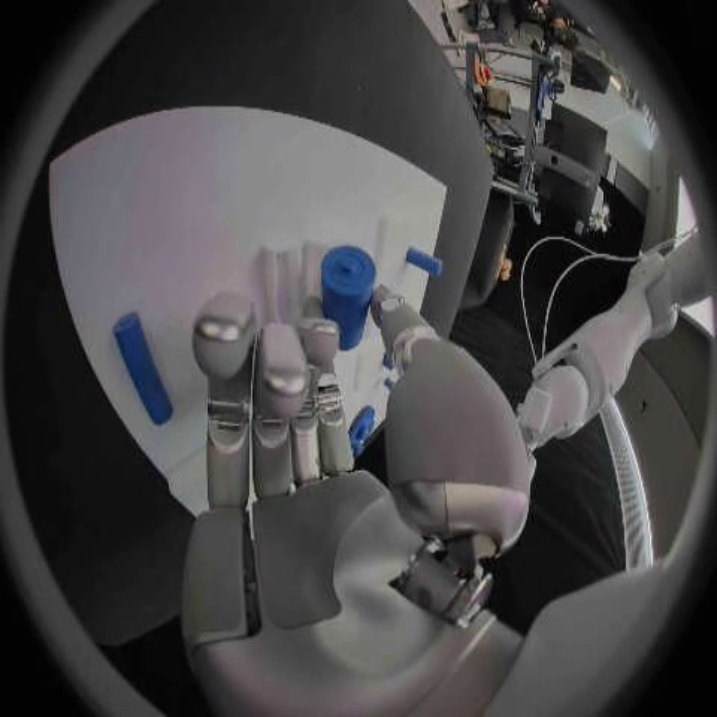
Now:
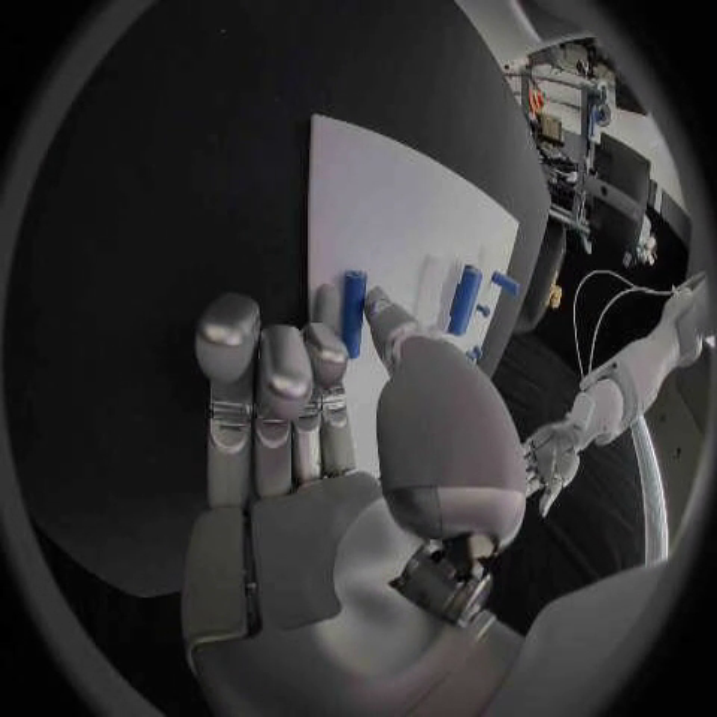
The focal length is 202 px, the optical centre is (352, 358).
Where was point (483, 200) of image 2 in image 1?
[372, 152]
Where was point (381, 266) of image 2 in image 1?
[174, 292]
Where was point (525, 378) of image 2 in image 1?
[477, 351]
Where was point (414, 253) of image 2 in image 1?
[231, 253]
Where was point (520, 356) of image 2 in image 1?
[471, 329]
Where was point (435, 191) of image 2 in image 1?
[254, 151]
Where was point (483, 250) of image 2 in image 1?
[384, 221]
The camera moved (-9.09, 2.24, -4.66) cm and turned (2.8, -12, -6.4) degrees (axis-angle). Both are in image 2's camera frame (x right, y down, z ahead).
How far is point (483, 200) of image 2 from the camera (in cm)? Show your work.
Same point in image 1: (372, 152)
Lens distortion: too large to triangulate
Depth by eye ≈ 17.2 cm
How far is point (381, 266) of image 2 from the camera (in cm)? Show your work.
Same point in image 1: (174, 292)
Lens distortion: too large to triangulate
Depth by eye ≈ 14.1 cm
